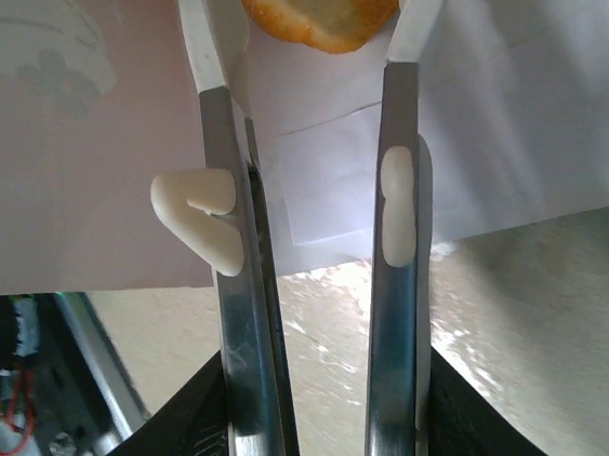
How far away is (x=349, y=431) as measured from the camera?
0.169m

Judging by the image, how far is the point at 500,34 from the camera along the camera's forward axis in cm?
12.7

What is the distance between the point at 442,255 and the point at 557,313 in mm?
39

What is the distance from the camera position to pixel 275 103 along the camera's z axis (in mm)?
172

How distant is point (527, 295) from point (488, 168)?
0.042 m

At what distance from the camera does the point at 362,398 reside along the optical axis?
0.539 feet

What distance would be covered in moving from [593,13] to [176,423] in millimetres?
144

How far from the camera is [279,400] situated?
7.7 cm

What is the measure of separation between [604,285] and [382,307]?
0.292 ft

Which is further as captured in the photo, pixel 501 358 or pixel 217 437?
pixel 501 358

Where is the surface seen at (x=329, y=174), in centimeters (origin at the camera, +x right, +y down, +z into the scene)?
(1.0, -2.1, 16.2)

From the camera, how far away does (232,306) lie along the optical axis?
8.0 cm

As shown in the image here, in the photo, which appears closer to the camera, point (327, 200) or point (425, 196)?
point (425, 196)

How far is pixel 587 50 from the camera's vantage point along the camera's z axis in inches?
4.58

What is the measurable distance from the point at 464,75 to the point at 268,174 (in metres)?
0.084

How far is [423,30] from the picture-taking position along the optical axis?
0.084 metres

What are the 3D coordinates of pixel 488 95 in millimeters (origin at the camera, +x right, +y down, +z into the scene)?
(58, -42, 131)

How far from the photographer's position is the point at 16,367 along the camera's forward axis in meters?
0.276

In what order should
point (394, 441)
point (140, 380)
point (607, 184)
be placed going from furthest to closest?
point (140, 380) > point (607, 184) > point (394, 441)

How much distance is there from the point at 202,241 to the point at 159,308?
0.153 m

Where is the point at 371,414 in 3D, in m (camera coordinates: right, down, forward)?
(0.011, 0.030, 0.069)

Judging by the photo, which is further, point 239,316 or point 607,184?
point 607,184

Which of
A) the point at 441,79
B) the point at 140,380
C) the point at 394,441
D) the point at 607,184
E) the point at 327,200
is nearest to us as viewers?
the point at 394,441
